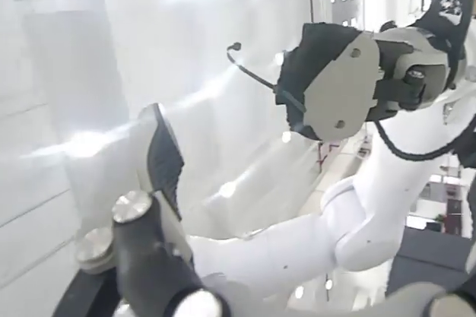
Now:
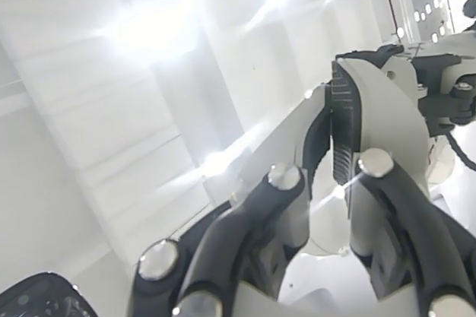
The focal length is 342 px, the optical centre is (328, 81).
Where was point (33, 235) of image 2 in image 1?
out of view
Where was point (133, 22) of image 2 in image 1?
out of view
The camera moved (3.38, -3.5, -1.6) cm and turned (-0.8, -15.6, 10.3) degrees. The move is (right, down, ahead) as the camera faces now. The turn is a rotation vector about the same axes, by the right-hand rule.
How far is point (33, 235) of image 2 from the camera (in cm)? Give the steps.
In image 1: out of view, so can't triangulate
Depth by eye ≈ 359.9 cm
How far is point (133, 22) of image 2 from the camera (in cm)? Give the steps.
In image 1: out of view, so can't triangulate
Depth by eye ≈ 410.6 cm
